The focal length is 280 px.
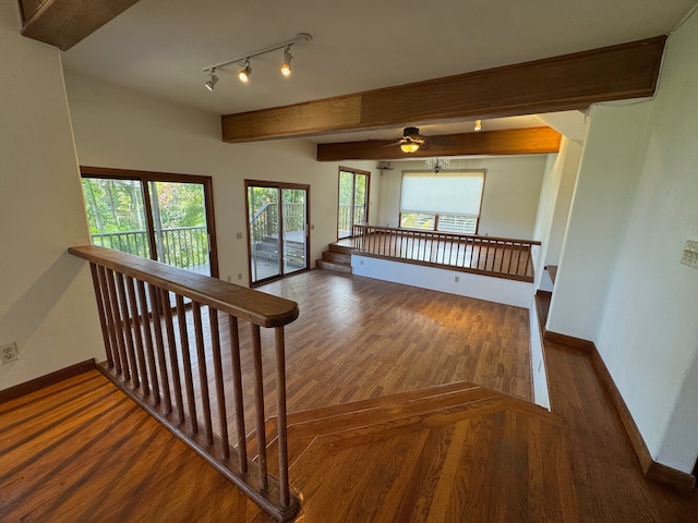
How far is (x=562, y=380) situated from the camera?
2033 millimetres

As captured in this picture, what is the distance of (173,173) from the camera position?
3.77 metres

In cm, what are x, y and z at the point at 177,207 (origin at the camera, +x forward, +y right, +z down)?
(395, -244, -77)

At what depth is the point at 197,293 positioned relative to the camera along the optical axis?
1033mm

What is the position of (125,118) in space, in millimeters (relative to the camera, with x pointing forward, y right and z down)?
(3217, -2578, -1658)

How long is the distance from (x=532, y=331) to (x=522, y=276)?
150 centimetres

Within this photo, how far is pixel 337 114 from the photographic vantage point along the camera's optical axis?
3111 mm

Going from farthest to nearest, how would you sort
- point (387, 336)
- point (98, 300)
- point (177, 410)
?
point (387, 336)
point (98, 300)
point (177, 410)

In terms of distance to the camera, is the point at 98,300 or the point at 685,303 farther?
the point at 98,300

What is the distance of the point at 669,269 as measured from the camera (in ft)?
4.62

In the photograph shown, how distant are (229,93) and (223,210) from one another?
1863mm

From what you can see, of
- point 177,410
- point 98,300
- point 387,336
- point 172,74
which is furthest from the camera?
point 387,336

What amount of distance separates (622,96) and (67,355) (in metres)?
4.10

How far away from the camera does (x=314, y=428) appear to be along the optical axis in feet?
5.17

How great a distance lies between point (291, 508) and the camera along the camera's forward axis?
1.08 meters

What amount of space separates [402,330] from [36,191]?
12.1 feet

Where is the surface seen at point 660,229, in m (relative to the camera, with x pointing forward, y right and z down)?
(1.56, 1.75, -0.18)

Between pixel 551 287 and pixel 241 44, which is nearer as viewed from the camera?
pixel 241 44

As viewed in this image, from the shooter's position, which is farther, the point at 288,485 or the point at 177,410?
the point at 177,410

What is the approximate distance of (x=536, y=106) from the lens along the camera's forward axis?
2211 millimetres

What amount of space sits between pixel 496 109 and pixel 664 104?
0.99 meters

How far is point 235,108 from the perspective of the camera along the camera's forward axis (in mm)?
3729

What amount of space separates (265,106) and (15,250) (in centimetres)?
287
